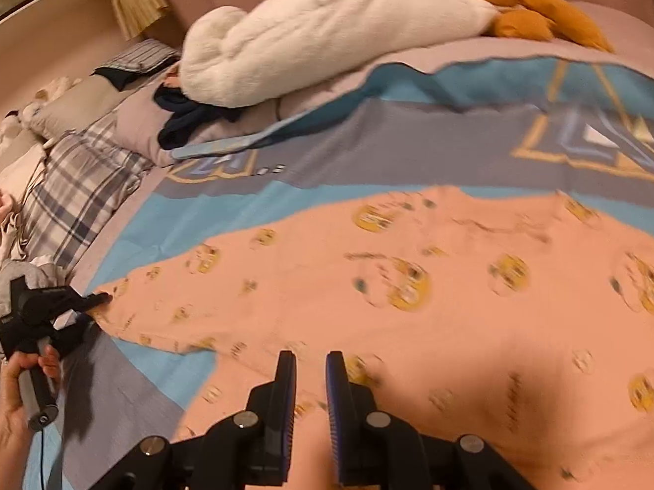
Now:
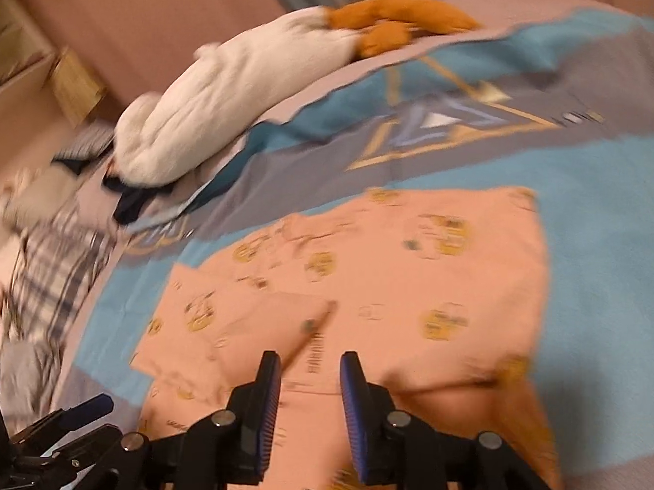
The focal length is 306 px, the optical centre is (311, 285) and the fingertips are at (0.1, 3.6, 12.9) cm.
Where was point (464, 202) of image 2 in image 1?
out of view
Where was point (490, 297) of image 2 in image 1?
out of view
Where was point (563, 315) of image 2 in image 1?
out of view
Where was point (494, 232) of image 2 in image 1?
out of view
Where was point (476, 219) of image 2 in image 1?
out of view
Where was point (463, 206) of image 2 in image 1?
out of view
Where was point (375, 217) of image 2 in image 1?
[571, 233]
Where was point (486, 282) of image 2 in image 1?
out of view
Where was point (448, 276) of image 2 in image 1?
[652, 338]
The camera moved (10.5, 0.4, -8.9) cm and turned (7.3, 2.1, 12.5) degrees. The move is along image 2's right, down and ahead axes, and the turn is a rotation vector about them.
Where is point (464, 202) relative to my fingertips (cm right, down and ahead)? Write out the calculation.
In image 1: out of view, so can't triangulate
Depth ≈ 19.8 cm
Right of the camera ≈ 11.3 cm
Down from the camera ≈ -6.1 cm
Offset = (right, down, depth) − fingertips = (11.3, -6.1, 19.8) − (0.1, 3.6, 12.9) = (11.2, -9.7, 6.9) cm
Between the fingers? no
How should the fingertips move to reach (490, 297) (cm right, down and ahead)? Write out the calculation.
In image 1: out of view, so can't triangulate
Depth ≈ 15.0 cm
Right of the camera ≈ 10.0 cm
Down from the camera ≈ 0.7 cm
Offset = (right, down, depth) − fingertips = (10.0, 0.7, 15.0) − (0.1, 3.6, 12.9) = (9.9, -2.9, 2.1) cm
Between the fingers? no
